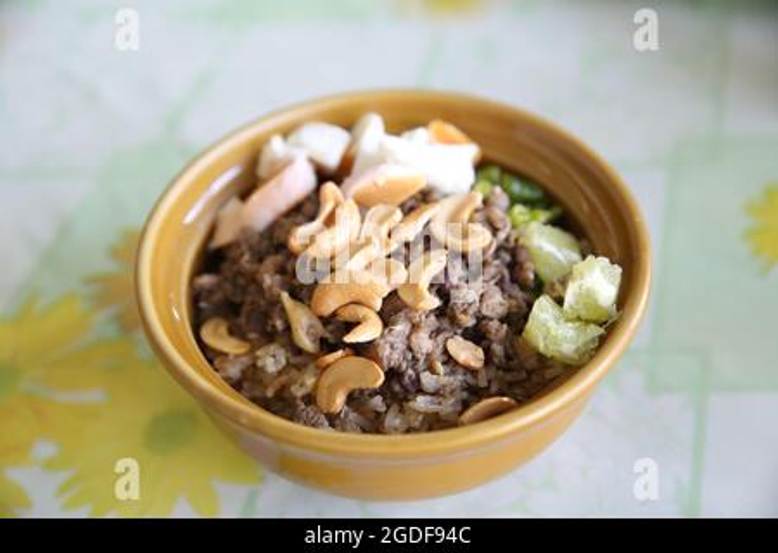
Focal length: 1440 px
Question: Pixel (360, 353) further away than pixel (33, 128)? Format: JSON
Answer: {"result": false}

Question: Compute the depth of the bowl rim in camera coordinates. Measure in centimeters. Format: JSON
Answer: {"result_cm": 38.3}

Question: Under 92 centimeters from the camera, the chopped green vegetable near (561, 334)? Format: JSON
Answer: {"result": true}

Question: Say the depth of pixel (621, 462). Measure in centimeters. Format: JSON
Answer: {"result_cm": 43.7}

